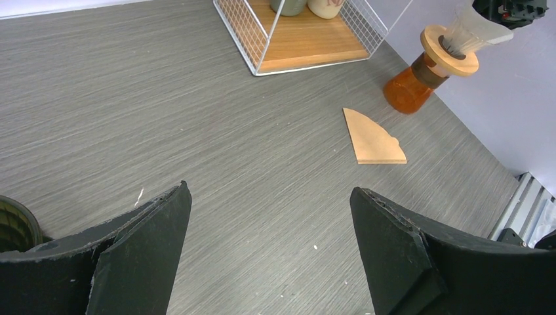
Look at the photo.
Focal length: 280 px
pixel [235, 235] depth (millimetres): 366
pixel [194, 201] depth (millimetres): 369
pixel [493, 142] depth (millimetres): 687
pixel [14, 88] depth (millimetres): 358
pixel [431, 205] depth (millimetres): 508
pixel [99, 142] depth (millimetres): 363
